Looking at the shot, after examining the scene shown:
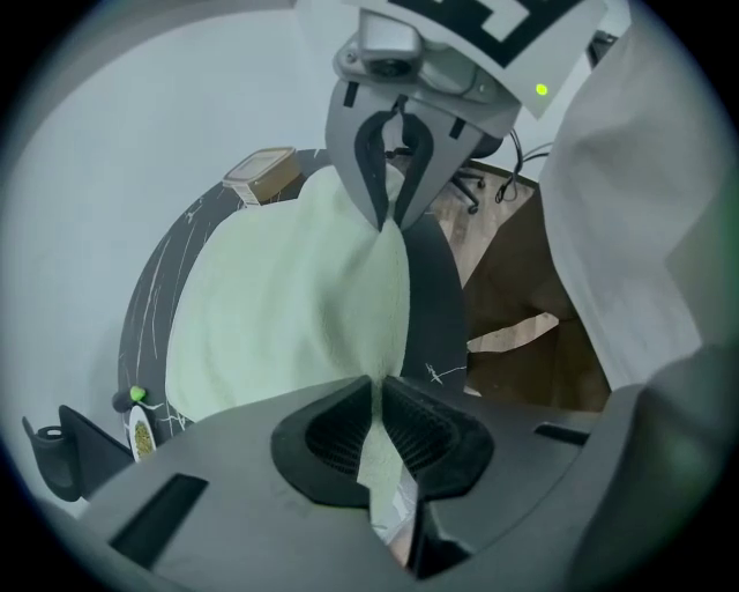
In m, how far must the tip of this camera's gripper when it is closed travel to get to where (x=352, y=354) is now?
0.029

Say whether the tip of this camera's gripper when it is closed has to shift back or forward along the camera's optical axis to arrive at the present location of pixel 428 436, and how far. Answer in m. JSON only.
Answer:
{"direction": "back", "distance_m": 0.047}

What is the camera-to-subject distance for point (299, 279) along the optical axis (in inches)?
6.04

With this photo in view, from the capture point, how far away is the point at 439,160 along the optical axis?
0.301 feet

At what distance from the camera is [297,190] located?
0.810ft

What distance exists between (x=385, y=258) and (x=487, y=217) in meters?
1.266

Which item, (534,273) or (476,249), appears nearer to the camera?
(534,273)

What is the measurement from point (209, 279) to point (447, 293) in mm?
279

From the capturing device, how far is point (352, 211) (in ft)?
0.506

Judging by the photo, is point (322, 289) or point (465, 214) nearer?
point (322, 289)

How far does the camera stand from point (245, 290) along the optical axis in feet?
0.529

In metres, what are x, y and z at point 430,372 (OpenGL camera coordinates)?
(0.046, -0.063, -0.128)

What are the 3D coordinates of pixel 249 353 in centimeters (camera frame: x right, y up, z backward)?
(-11.7, -5.7, -14.2)

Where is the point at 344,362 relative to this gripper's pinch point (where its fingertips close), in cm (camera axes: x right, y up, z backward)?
(-2.9, 0.2, -1.6)

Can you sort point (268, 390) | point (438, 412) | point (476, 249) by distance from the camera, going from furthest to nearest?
point (476, 249)
point (268, 390)
point (438, 412)

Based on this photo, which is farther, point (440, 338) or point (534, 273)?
point (534, 273)

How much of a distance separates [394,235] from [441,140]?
78 millimetres

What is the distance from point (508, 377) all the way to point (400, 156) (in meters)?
1.838

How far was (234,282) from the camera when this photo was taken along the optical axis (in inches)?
6.59

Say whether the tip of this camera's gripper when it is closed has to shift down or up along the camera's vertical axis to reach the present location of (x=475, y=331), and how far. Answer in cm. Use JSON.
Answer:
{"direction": "down", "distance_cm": 5.1}

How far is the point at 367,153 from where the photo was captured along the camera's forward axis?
0.338 feet

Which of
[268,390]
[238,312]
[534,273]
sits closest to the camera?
[268,390]

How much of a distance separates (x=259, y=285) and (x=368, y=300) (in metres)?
0.117

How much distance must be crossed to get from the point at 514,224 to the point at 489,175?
154.0 centimetres

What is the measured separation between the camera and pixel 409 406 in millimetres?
77

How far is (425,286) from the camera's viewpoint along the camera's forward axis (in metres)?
0.156

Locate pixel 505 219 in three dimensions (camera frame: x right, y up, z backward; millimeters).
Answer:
(931, 527, -997)
